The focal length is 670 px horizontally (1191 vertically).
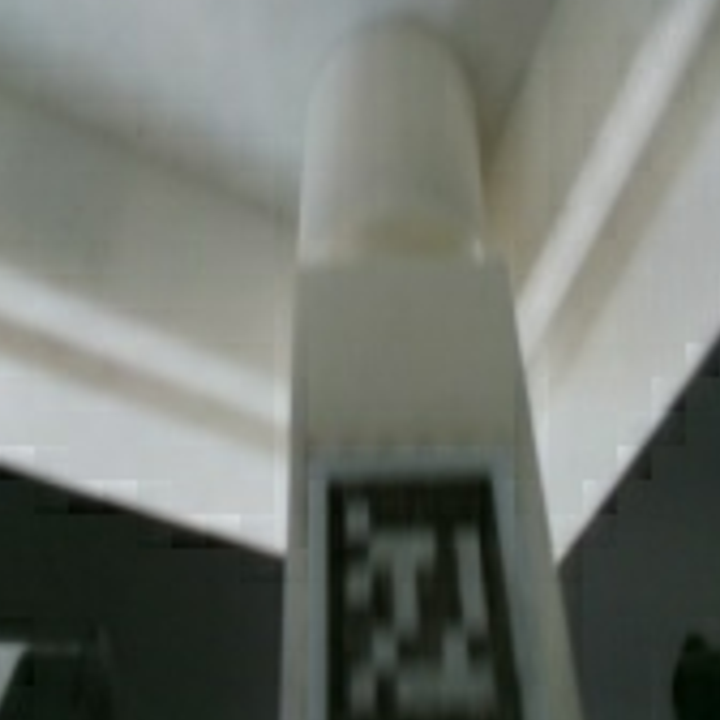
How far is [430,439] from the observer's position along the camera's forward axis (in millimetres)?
86

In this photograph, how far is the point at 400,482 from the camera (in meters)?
0.084

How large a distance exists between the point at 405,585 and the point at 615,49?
56 mm

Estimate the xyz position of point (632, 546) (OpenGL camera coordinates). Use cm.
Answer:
(8.0, -3.1, -20.1)

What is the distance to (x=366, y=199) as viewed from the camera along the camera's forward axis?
10.6 centimetres

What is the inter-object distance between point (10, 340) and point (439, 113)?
8.1 centimetres

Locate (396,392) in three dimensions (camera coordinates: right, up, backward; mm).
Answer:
(5, -2, -89)

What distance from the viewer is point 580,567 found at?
0.206 metres

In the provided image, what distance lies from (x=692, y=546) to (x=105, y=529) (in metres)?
0.172

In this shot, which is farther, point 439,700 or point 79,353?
point 79,353

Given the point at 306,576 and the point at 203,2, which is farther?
the point at 203,2

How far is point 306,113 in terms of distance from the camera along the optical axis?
130 millimetres

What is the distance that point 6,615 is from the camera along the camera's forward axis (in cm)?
22.1

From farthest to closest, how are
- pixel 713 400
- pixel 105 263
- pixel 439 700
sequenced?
1. pixel 713 400
2. pixel 105 263
3. pixel 439 700

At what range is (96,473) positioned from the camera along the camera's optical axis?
0.139 meters

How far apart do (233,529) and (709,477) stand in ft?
0.419

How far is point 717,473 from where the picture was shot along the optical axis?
0.605ft

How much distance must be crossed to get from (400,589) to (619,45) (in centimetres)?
5.6

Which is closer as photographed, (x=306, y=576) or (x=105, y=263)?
(x=306, y=576)

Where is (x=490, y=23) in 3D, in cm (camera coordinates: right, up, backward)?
(2.4, 3.4, -12.2)

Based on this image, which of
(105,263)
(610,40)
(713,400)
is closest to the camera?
(610,40)

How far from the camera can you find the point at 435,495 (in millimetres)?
83
